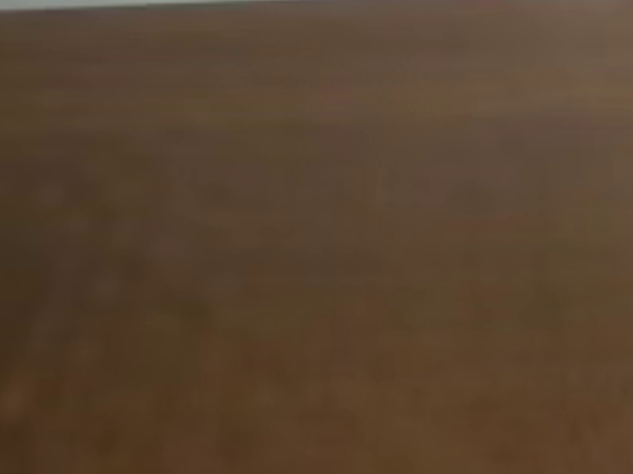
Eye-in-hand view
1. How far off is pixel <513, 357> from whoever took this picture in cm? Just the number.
35
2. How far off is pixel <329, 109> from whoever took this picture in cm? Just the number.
51
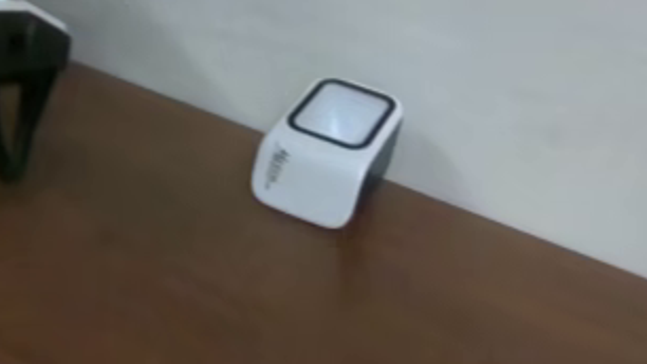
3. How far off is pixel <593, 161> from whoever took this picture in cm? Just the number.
59
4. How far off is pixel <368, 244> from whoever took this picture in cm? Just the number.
55
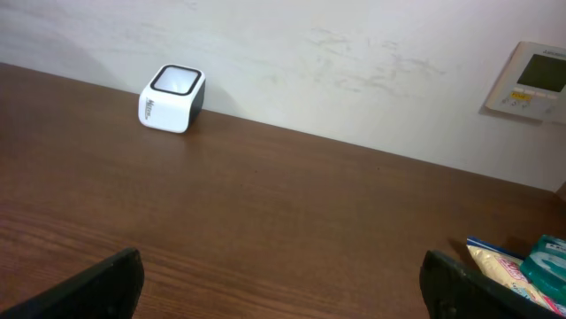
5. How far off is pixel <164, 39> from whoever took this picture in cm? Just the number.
58
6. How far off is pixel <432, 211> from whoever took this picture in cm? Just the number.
46
